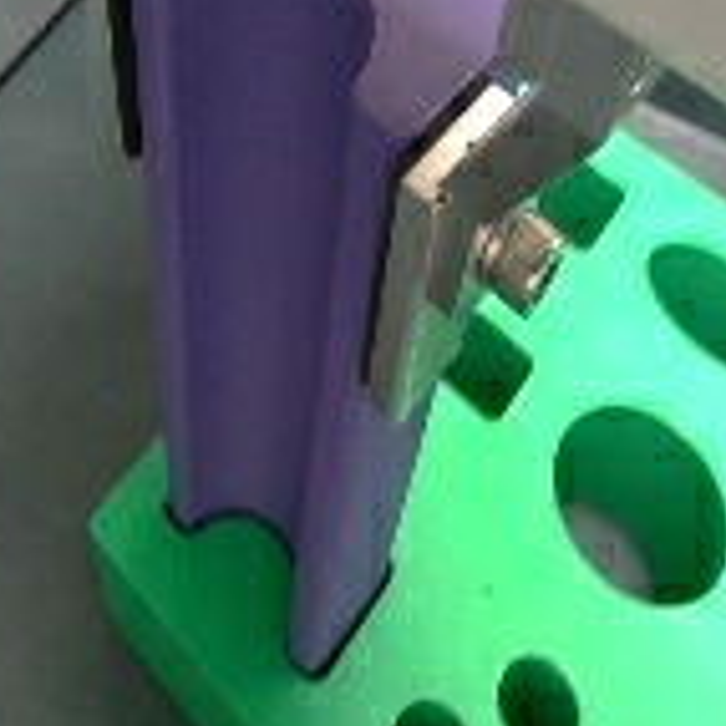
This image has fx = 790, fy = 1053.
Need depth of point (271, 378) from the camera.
About 20.3 cm.
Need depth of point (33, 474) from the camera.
About 28.2 cm.
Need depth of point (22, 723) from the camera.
About 24.3 cm.
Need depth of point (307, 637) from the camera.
About 20.3 cm.
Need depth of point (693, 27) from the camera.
About 7.0 cm.
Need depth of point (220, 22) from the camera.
About 14.5 cm.
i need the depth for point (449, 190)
About 10.9 cm.
